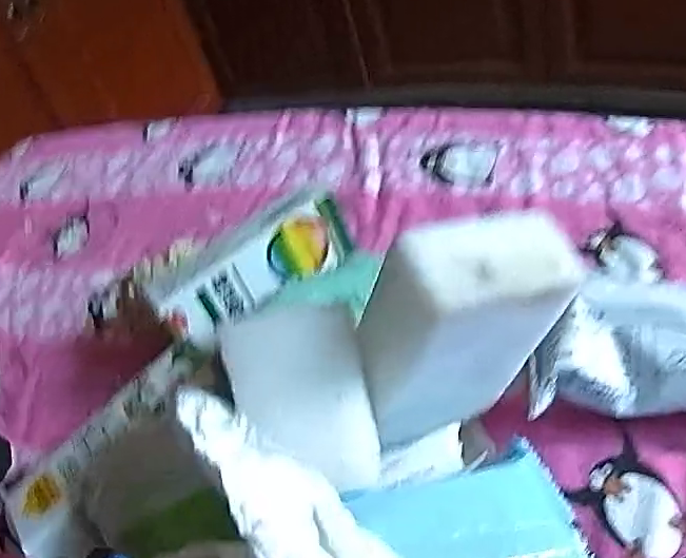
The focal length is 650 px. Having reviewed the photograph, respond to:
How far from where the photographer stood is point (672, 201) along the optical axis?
12.92 inches

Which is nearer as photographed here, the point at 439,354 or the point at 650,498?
the point at 439,354

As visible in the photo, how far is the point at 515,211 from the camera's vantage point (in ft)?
1.163

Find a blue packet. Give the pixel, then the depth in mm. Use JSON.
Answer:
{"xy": [493, 555], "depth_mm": 174}

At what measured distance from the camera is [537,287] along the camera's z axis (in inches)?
7.07

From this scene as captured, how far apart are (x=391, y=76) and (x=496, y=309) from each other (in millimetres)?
1323

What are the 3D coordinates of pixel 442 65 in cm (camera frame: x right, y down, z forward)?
(20.7, -46.8, 135.6)

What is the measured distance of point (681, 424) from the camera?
23.3 cm

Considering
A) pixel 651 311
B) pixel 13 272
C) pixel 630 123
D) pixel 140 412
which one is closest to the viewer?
pixel 651 311

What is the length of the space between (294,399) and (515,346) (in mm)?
72

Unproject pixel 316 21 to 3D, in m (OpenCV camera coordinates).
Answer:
(-0.064, -0.571, 1.362)

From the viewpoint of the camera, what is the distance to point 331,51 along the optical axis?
1.409 metres

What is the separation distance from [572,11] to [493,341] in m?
1.193

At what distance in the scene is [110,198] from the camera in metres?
0.488

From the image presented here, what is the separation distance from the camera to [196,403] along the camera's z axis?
0.630 ft

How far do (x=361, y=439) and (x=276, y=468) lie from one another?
0.031m

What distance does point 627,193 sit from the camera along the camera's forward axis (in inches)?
13.47

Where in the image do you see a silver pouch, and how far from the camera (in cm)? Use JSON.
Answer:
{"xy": [662, 354], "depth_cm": 23.1}

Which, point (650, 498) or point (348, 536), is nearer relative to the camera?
point (348, 536)
